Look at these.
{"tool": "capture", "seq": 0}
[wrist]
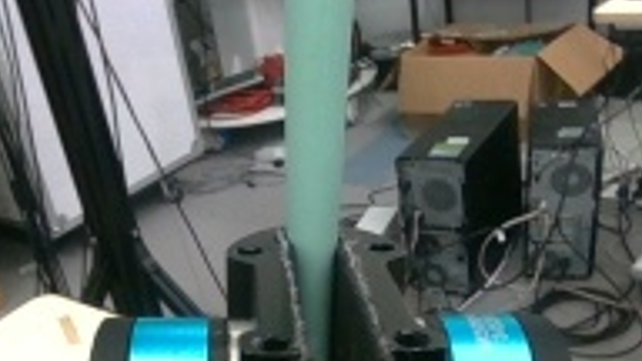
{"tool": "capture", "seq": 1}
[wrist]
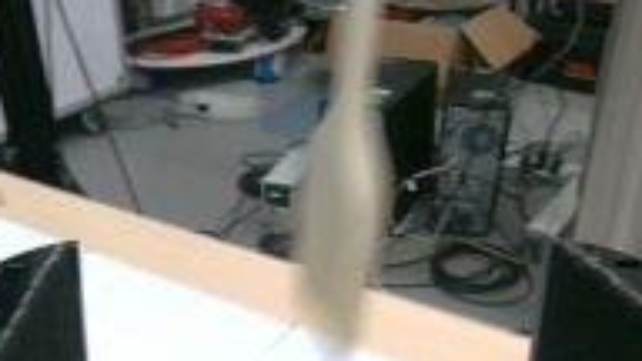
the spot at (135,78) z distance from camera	10.1 feet
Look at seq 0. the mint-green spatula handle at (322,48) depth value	0.3 feet
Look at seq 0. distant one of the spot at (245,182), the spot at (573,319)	the spot at (245,182)
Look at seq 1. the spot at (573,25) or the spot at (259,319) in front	the spot at (259,319)
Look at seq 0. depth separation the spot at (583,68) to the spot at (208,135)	1.7 feet
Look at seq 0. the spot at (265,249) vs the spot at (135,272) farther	the spot at (135,272)
